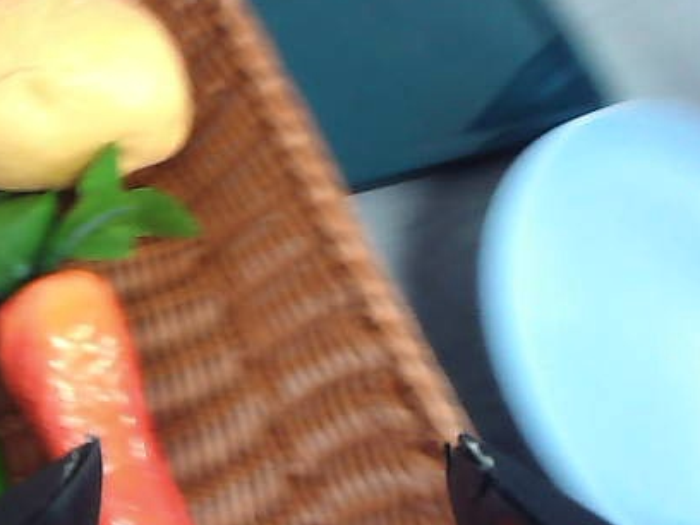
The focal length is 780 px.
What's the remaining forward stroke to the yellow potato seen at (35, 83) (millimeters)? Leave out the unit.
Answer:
122
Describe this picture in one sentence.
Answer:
A blurry close-up shows a brown wicker basket holding a rounded yellow item and a long red-orange item with green leaves, beside a smooth light blue round dish and a dark teal object.
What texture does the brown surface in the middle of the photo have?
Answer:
It has a woven, ridged wicker texture.
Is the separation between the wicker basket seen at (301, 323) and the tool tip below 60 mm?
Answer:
No.
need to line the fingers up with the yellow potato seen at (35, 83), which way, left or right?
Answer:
left
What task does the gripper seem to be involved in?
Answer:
It seems to be picking or placing produce-like items at a basket.
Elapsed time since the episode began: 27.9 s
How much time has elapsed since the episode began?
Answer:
27.9 seconds
